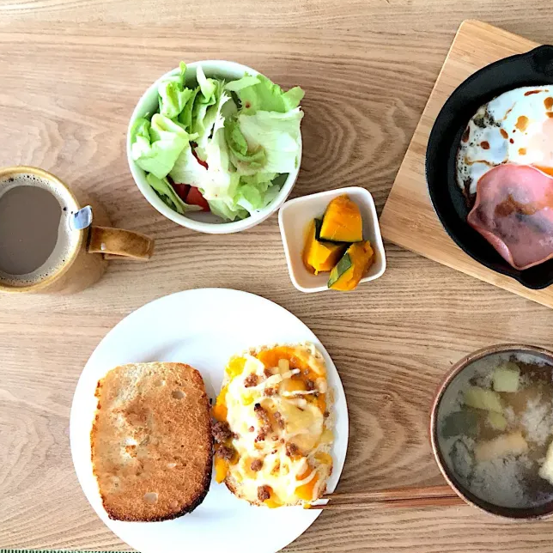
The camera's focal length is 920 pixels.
Estimate the distance that separates the white salad bowl at <201, 216> and the spot at <336, 240>. Use centimeters.
9.5
Let me know the depth of the wooden chopstick at <440, 496>. Use centimeters.
62.5
Can you tell how far the spot at <171, 428> is from the camera, in centimeters?
63.2
dist the ceramic coffee mug at <39, 234> to the fried egg at <549, 148>, in centimeters?
34.7
